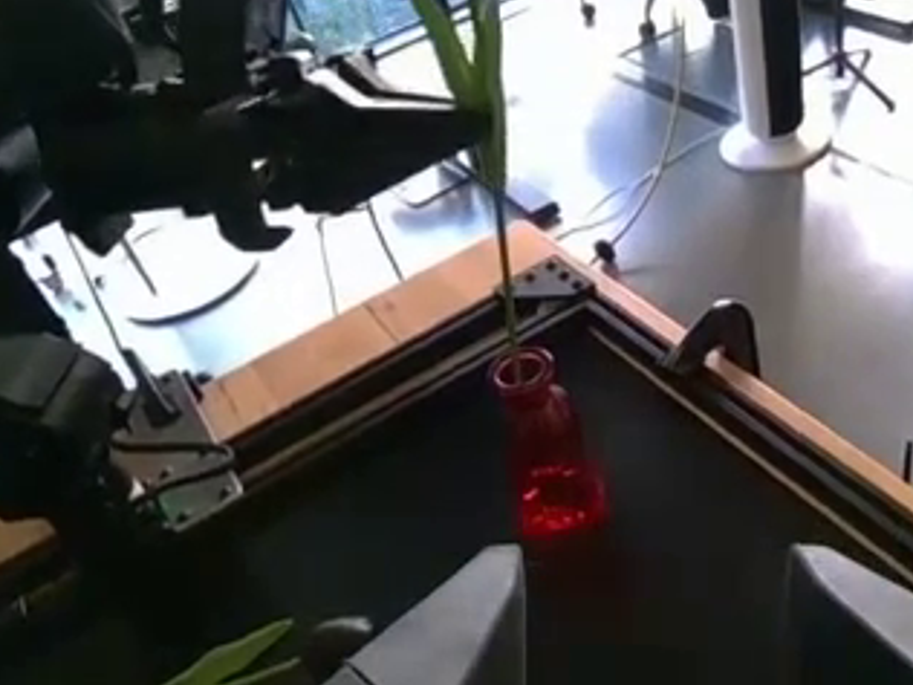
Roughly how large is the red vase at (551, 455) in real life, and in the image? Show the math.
Actual span ≈ 11.6 cm
Edges: (530, 349), (567, 533)
Apparent span = √((567 − 530)² + (533 − 349)²) = 188 px
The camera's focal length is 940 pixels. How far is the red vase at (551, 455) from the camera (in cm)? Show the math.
Distance = focal length × actual span ÷ apparent span = 940 × 11.6 ÷ 188 = 58.0 cm
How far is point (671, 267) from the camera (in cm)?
233.0
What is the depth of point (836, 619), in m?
0.09
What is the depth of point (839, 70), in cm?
290.6
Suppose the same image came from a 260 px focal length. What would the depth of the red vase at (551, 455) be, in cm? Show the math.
Distance = focal length × actual span ÷ apparent span = 260 × 11.6 ÷ 188 = 16.0 cm
